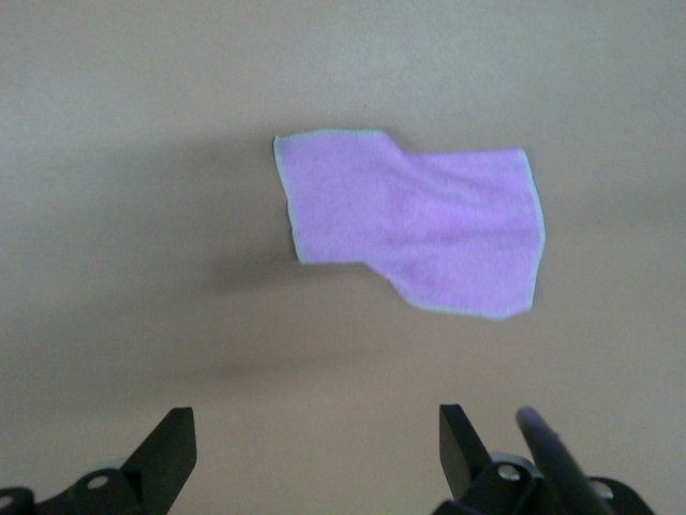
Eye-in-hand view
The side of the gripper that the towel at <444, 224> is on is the right.
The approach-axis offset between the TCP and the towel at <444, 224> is 23.8 cm.
